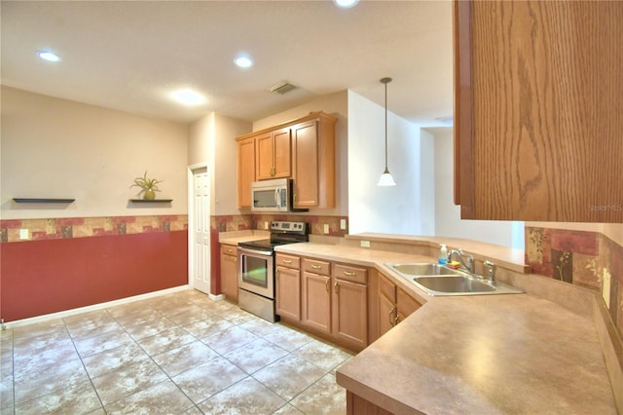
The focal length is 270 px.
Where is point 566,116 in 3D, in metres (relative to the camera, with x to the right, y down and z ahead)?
(0.47, -0.17, 0.50)

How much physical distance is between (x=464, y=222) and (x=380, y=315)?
12.4 feet

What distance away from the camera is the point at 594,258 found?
122cm

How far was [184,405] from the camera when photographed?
6.15 feet

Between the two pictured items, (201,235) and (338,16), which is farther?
(201,235)

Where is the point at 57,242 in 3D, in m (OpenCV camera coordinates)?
(-3.26, 0.44, 3.45)

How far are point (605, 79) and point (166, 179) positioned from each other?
4.93 meters

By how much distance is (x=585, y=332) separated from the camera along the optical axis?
1086 mm

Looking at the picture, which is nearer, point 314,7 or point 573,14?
point 573,14

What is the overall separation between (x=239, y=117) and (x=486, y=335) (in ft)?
14.0

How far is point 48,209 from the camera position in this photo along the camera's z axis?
340 centimetres

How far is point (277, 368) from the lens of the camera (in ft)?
7.54

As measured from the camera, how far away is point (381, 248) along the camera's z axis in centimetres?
299

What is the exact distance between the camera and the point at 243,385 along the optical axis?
82.2 inches

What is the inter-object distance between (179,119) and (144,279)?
2.59 meters

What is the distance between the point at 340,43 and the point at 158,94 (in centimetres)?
241

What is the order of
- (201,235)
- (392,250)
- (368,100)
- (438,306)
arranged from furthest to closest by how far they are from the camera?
1. (201,235)
2. (368,100)
3. (392,250)
4. (438,306)

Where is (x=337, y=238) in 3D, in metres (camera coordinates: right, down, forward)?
(0.33, 0.39, 3.45)

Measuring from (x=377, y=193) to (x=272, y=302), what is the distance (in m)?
2.08

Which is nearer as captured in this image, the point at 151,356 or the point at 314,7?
the point at 314,7

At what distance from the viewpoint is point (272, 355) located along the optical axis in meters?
2.52

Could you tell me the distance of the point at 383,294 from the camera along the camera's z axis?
2.20 meters

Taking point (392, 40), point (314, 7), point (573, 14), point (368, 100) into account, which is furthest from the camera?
point (368, 100)
